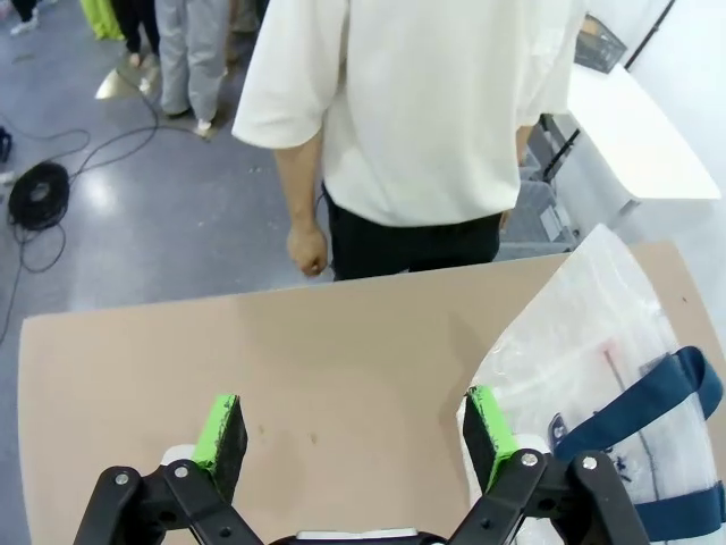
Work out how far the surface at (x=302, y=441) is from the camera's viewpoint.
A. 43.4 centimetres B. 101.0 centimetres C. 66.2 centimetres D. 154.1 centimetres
A
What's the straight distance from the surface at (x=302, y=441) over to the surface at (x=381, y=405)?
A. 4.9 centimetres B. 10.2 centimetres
B
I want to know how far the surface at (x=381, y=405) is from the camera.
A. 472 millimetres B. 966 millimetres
A
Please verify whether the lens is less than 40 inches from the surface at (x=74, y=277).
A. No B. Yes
A
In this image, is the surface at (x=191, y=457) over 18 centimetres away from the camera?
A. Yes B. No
B
